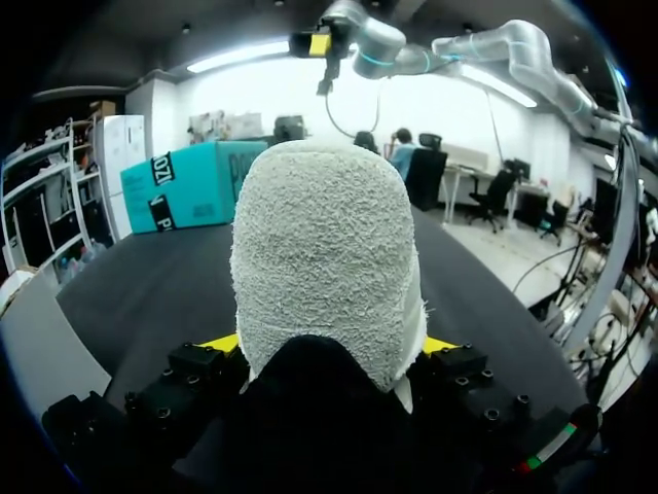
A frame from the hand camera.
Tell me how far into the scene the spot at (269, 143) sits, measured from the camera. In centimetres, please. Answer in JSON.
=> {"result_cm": 238.7}
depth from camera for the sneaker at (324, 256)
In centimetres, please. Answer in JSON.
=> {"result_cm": 6.1}
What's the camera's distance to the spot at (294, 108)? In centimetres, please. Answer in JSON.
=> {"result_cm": 253.8}
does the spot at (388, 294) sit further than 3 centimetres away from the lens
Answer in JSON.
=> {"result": true}
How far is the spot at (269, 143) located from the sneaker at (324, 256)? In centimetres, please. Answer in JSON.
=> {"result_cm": 278.9}
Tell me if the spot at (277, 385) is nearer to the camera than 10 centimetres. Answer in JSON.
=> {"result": true}
